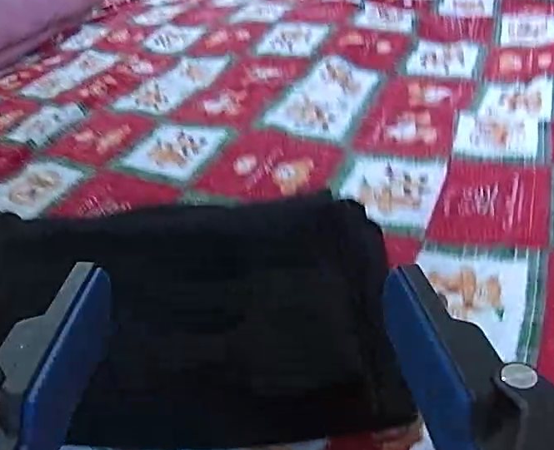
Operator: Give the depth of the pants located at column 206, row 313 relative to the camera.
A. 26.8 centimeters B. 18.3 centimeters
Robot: A
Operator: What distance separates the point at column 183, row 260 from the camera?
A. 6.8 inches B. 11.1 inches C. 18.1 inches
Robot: B
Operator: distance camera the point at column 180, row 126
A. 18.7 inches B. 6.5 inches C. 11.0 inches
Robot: A
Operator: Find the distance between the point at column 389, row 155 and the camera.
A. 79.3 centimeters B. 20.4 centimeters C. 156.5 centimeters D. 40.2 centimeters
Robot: D
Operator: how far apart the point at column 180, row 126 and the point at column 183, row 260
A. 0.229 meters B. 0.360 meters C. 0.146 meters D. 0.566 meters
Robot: A
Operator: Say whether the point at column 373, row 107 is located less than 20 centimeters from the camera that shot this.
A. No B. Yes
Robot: A
